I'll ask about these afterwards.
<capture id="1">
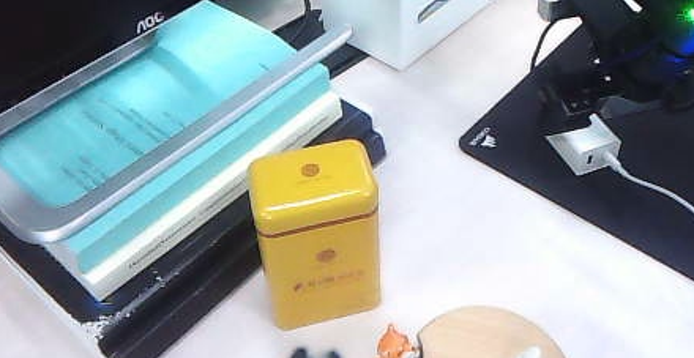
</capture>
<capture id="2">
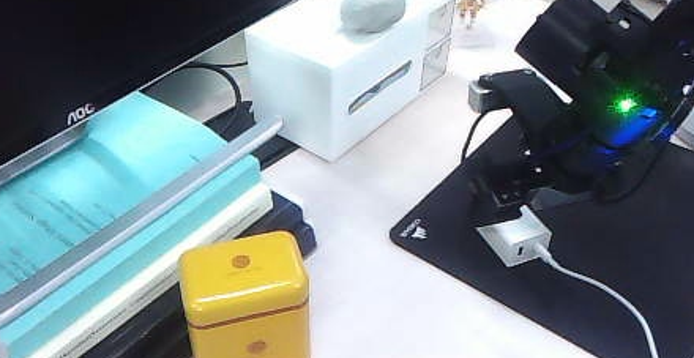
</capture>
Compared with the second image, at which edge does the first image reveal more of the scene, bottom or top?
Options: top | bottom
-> bottom
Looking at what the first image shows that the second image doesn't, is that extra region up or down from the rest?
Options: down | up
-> down
